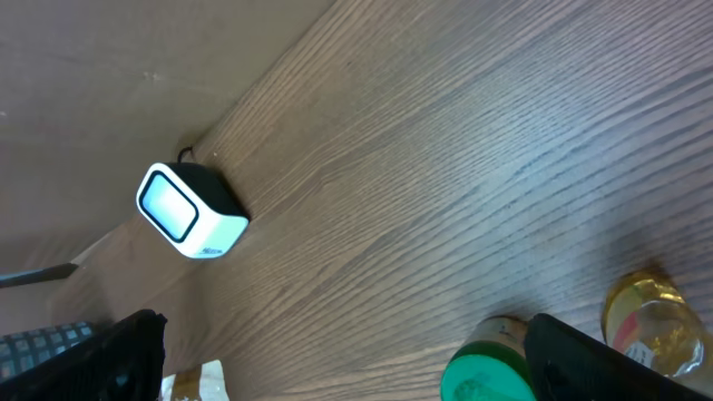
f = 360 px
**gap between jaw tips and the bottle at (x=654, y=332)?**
19.9 cm

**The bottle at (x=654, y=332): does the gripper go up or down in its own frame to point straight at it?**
down

